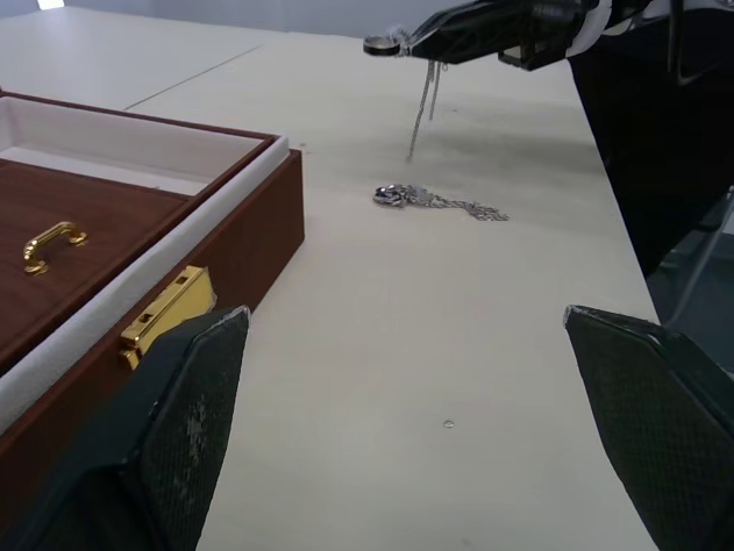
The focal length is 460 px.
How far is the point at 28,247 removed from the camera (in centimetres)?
12.2

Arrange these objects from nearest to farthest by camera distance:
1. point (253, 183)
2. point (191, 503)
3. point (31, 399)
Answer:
point (191, 503) < point (31, 399) < point (253, 183)

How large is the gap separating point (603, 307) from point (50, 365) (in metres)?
0.21

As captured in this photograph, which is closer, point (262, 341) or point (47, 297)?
point (47, 297)

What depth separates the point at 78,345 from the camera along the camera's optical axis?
10.8 cm

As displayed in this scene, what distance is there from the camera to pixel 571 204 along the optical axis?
28.8cm

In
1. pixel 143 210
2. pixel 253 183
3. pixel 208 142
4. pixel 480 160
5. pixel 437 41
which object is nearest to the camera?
pixel 143 210

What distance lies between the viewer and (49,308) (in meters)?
0.11

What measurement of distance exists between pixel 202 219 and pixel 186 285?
2.6cm

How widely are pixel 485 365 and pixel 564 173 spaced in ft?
0.67

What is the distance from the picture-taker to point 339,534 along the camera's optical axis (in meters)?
0.12

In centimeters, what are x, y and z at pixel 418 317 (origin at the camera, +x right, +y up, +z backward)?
(2.2, -1.8, -19.8)

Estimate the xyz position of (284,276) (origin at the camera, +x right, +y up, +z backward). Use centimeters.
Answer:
(-3.9, 0.0, -21.8)

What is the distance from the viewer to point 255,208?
180 millimetres

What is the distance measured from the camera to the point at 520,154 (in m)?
0.35

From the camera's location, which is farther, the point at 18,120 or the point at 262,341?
the point at 18,120

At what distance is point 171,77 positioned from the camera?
463mm

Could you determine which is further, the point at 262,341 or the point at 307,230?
the point at 307,230

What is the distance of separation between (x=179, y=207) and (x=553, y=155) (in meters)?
0.29

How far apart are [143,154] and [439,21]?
0.586 feet

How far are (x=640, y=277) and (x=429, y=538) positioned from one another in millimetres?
175

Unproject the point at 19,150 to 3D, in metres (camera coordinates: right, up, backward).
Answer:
(-0.188, 0.068, -0.245)

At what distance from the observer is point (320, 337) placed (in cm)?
18.7
